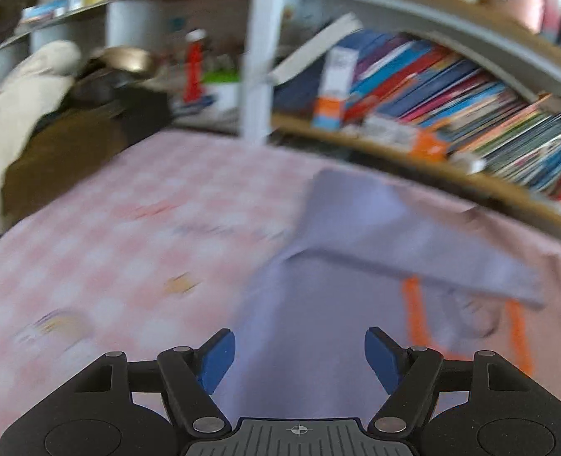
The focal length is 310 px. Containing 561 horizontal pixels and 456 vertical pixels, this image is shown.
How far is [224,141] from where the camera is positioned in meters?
0.526

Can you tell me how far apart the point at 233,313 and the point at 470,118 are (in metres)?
0.528

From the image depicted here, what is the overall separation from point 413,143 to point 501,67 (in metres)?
0.349

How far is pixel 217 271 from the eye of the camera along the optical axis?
27.1cm

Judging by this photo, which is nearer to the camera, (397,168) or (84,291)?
(84,291)

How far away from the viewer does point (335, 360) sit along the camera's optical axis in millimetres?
198

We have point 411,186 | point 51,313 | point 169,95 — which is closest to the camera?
point 51,313

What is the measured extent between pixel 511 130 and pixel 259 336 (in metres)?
0.571

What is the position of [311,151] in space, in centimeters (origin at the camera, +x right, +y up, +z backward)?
(5.9, 14.9, -59.0)

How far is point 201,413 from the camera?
0.061 m

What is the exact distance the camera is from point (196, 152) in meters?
0.479

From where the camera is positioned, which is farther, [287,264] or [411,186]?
[411,186]

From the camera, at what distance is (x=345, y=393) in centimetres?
17.8

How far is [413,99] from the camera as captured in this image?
48.6 centimetres

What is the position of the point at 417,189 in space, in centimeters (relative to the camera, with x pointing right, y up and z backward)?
(21.6, 6.5, -46.1)

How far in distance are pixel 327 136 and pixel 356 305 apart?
349 millimetres

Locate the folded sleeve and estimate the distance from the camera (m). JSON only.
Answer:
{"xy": [403, 235], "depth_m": 0.328}

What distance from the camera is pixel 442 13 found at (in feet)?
1.335
